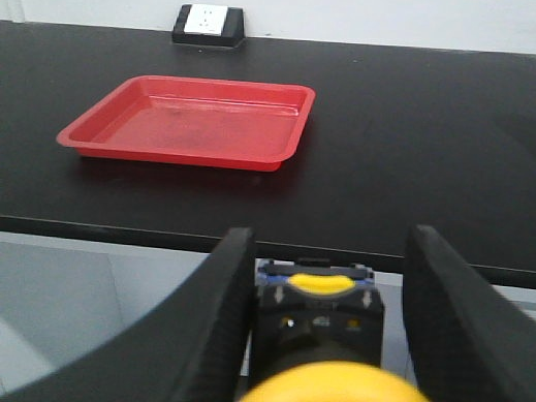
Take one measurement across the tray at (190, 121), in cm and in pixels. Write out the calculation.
Actual size ≈ 33.3 cm
Endpoints: (82, 114), (302, 129)
Size in pixels = sqrt((302 - 82)^2 + (129 - 114)^2) = 221 px
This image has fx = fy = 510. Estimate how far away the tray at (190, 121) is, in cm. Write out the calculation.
Distance = focal length * actual size / size in pixels = 510 * 33.3 / 221 = 76.8 cm
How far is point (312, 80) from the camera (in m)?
1.009
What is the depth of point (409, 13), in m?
1.184
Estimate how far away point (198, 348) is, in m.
0.070
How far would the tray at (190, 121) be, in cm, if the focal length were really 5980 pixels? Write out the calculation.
Distance = focal length * actual size / size in pixels = 5980 * 33.3 / 221 = 901.1 cm
